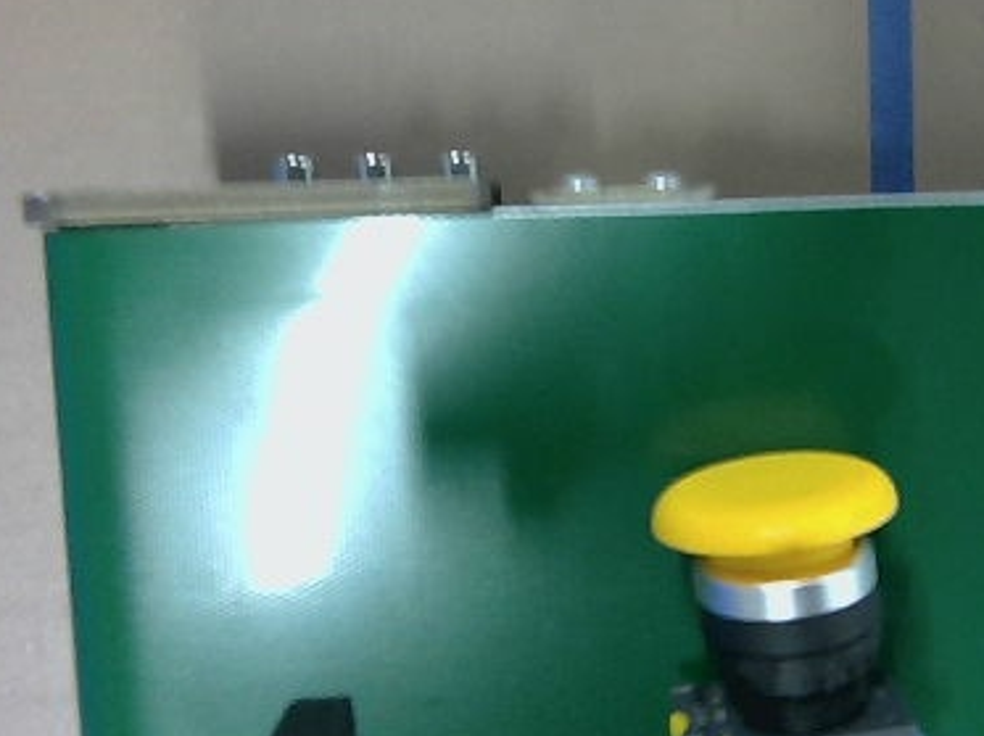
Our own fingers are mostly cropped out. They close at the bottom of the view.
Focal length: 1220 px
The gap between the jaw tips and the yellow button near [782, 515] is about 0.052 m.
